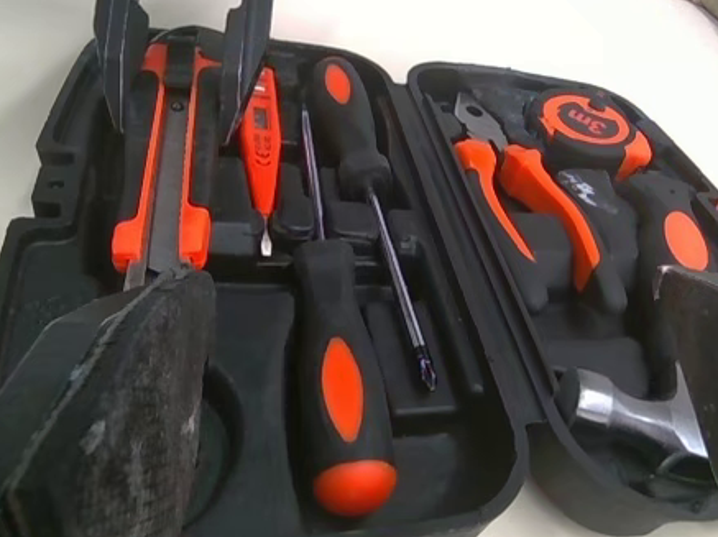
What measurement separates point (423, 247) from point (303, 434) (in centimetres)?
9.2

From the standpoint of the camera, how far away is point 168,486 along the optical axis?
0.08m

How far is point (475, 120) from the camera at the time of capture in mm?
327

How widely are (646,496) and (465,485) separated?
0.05m

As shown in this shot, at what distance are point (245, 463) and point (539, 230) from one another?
0.511ft

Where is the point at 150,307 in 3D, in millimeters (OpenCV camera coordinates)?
(-24, 4, 77)

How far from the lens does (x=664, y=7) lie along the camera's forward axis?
62.3 cm

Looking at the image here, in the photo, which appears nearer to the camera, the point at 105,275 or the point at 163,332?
the point at 163,332

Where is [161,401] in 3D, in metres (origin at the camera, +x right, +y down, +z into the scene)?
(-0.023, 0.015, 0.077)

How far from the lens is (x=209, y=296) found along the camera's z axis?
0.324 feet

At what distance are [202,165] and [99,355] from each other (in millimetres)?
187

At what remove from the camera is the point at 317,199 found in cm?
25.3

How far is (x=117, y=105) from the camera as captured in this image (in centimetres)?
25.5

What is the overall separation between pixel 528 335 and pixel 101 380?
17.3cm

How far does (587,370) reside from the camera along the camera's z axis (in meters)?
0.23

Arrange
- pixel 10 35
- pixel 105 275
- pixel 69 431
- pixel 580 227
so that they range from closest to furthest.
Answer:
pixel 69 431
pixel 105 275
pixel 580 227
pixel 10 35

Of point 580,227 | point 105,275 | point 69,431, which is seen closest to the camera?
point 69,431

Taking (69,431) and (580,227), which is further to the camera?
(580,227)

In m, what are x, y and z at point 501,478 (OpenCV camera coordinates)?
(0.039, 0.057, 0.180)

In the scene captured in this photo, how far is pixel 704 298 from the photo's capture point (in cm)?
8.5

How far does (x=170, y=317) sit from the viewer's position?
0.266ft

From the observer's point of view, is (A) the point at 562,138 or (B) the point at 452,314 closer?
(B) the point at 452,314

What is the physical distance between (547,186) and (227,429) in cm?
17.6
